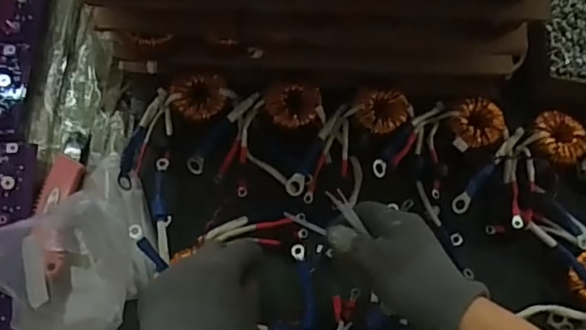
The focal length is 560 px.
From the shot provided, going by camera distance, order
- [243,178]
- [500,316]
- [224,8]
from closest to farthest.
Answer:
1. [500,316]
2. [224,8]
3. [243,178]

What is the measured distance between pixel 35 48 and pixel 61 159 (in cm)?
12.7

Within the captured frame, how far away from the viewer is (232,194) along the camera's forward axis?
1.742ft

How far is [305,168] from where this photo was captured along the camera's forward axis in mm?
539

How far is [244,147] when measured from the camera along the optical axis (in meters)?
0.55

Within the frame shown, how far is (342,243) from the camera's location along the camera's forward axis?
1.376 feet

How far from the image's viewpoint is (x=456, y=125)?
0.55 metres

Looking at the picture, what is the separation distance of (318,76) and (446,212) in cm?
18.5

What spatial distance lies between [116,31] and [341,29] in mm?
208

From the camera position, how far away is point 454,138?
1.794ft

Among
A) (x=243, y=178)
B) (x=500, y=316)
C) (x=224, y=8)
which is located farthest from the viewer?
(x=243, y=178)

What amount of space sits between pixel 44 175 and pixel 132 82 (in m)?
0.13

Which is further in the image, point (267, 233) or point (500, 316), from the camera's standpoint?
point (267, 233)

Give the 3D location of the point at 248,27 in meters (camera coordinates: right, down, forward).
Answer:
(-0.041, -0.126, 0.512)

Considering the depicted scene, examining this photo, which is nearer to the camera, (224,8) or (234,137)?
(224,8)

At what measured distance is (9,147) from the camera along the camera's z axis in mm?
538

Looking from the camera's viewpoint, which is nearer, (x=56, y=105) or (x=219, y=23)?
(x=219, y=23)

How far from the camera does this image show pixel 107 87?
0.59 metres

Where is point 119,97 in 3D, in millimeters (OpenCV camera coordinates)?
(-182, -71, 585)

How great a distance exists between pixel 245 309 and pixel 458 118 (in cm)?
28.4

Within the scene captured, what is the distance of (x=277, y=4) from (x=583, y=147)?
1.072 ft

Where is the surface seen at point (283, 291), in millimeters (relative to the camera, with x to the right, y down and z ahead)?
(-10, 123, 542)

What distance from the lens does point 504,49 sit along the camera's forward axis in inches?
20.43
